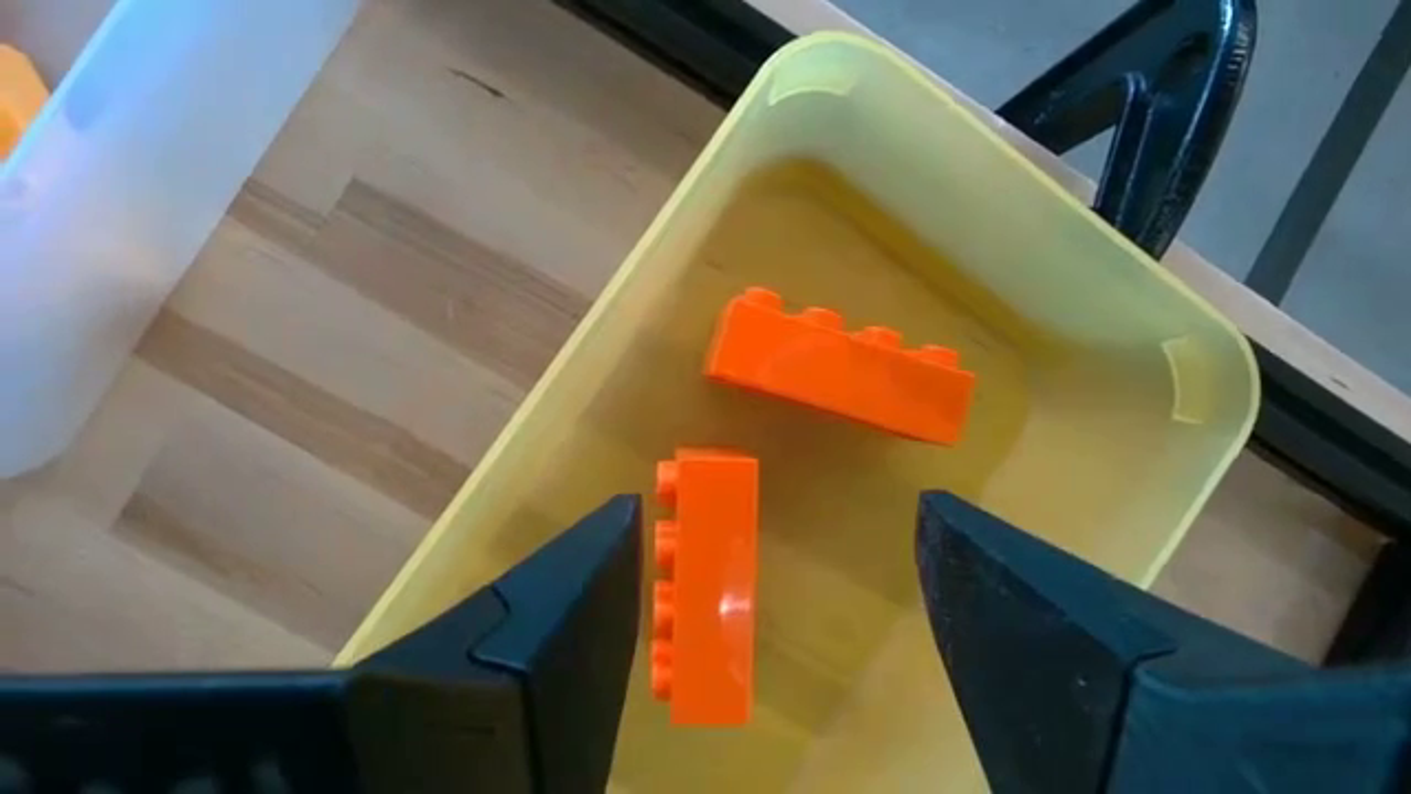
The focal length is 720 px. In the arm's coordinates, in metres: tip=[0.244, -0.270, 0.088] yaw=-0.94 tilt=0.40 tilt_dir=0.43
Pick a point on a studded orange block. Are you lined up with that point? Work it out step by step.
Studded orange block: pixel (708, 481)
Spot straight below the gripper: (743, 487)
Error right in the picture ≈ -0.009 m
Error up in the picture ≈ 0.001 m
Picture right, in the arm's axes = (cos(yaw), sin(yaw)) = (cos(-0.94), sin(-0.94)) = (0.590, -0.808)
Picture up, in the arm's axes = (-sin(yaw), cos(yaw)) = (0.808, 0.590)
Move = error right × picture right + error up × picture up = -0.009 × (0.590, -0.808) + 0.001 × (0.808, 0.590) = (-0.005, 0.008) m
Goal = tip + move = (0.244, -0.270) + (-0.005, 0.008) = (0.239, -0.262) m
Distance to move = √((-0.005)² + 0.008²) = 0.009 m
Lined up (within 0.02 m)? 0.009 < 0.02, so yes
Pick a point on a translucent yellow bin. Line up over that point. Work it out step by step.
Translucent yellow bin: pixel (860, 201)
Spot straight below the gripper: (743, 487)
Error right in the picture ≈ 0.035 m
Error up in the picture ≈ 0.077 m
Picture right, in the arm's axes = (cos(yaw), sin(yaw)) = (cos(-0.94), sin(-0.94)) = (0.590, -0.808)
Picture up, in the arm's axes = (-sin(yaw), cos(yaw)) = (0.808, 0.590)
Move = error right × picture right + error up × picture up = 0.035 × (0.590, -0.808) + 0.077 × (0.808, 0.590) = (0.083, 0.017) m
Goal = tip + move = (0.244, -0.270) + (0.083, 0.017) = (0.327, -0.253) m
Distance to move = √(0.083² + 0.017²) = 0.085 m
Already lined up (within 0.02 m)? 0.085 ≥ 0.02, so no
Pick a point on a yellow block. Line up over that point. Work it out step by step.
Yellow block: pixel (23, 87)
Spot straight below the gripper: (743, 487)
Error right in the picture ≈ -0.179 m
Error up in the picture ≈ 0.099 m
Picture right, in the arm's axes = (cos(yaw), sin(yaw)) = (cos(-0.94), sin(-0.94)) = (0.590, -0.808)
Picture up, in the arm's axes = (-sin(yaw), cos(yaw)) = (0.808, 0.590)
Move = error right × picture right + error up × picture up = -0.179 × (0.590, -0.808) + 0.099 × (0.808, 0.590) = (-0.026, 0.203) m
Goal = tip + move = (0.244, -0.270) + (-0.026, 0.203) = (0.218, -0.067) m
Distance to move = √((-0.026)² + 0.203²) = 0.205 m
Already lined up (within 0.02 m)? 0.205 ≥ 0.02, so no
